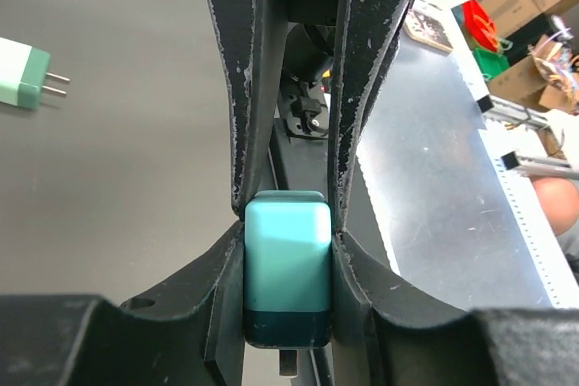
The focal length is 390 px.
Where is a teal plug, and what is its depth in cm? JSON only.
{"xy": [5, 71], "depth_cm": 26.6}
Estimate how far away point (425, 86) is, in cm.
68.6
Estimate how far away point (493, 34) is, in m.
3.60
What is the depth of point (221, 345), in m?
0.07
